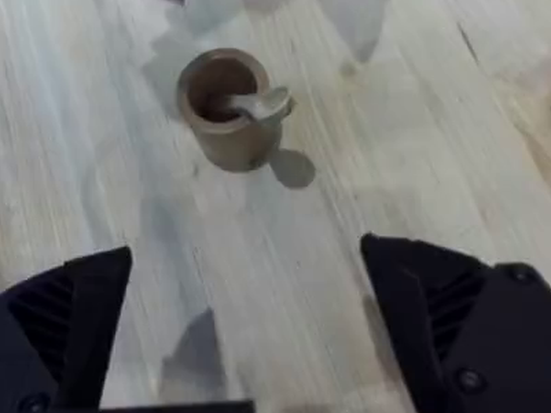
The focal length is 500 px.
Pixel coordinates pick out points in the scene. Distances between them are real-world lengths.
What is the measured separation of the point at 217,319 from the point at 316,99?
6.60 inches

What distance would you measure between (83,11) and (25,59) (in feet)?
0.198

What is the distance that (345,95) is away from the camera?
35.9cm

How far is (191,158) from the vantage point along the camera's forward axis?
0.355 meters

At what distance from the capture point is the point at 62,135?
0.368m

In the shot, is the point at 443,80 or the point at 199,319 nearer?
the point at 199,319

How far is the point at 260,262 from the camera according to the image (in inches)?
13.11

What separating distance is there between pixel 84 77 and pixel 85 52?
2.2cm

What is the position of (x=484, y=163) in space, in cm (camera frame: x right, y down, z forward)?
(13.6, -2.8, 33.9)

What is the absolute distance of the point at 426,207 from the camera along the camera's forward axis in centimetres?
33.4

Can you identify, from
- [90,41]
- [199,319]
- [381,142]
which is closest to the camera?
[199,319]

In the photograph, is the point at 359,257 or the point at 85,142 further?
the point at 85,142

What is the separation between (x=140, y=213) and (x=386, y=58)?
8.15 inches

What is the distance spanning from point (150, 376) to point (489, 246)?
23.1cm

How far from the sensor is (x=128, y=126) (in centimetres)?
36.5

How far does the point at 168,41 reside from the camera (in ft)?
1.252

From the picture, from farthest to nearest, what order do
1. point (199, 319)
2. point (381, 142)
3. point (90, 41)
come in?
point (90, 41) → point (381, 142) → point (199, 319)

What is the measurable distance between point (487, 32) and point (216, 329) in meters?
0.279

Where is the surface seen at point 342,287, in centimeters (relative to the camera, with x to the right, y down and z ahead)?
(4.2, 5.2, 32.5)

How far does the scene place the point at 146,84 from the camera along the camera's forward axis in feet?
1.225

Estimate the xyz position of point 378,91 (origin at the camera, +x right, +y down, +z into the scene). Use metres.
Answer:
(0.072, -0.081, 0.358)

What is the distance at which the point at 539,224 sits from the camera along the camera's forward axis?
327mm

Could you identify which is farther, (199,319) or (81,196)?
(81,196)
